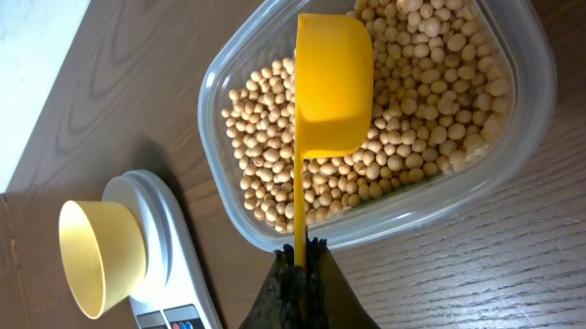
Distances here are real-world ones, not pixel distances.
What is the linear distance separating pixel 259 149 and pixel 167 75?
20.9 cm

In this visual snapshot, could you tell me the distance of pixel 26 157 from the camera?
715mm

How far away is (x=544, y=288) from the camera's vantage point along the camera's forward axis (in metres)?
0.15

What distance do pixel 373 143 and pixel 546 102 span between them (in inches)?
2.76

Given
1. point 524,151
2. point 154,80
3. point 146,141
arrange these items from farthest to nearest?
point 146,141 > point 154,80 > point 524,151

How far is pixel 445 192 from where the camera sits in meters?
0.11

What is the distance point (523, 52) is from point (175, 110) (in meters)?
0.31

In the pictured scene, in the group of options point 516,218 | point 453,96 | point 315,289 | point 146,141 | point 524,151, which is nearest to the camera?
point 315,289

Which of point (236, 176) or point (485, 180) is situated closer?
point (485, 180)

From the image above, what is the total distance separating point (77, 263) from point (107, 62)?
0.840 ft

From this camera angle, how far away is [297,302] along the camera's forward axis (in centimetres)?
6.9

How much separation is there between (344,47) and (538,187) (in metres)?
0.12

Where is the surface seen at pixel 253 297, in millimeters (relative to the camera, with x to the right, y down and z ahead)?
(-36, 121, 288)

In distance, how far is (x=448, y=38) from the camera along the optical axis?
0.442 feet

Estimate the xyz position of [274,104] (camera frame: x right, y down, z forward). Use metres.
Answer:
(-0.010, -0.034, 0.181)

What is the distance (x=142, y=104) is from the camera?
37.7 centimetres

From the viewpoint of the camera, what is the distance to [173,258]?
0.32m

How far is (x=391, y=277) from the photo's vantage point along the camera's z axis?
20.4 centimetres

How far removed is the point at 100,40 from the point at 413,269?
474 mm

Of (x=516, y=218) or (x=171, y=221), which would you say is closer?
(x=516, y=218)

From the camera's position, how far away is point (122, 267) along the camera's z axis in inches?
11.57

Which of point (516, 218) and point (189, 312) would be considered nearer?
point (516, 218)

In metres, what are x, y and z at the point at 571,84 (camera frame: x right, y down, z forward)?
(0.126, -0.036, 0.141)
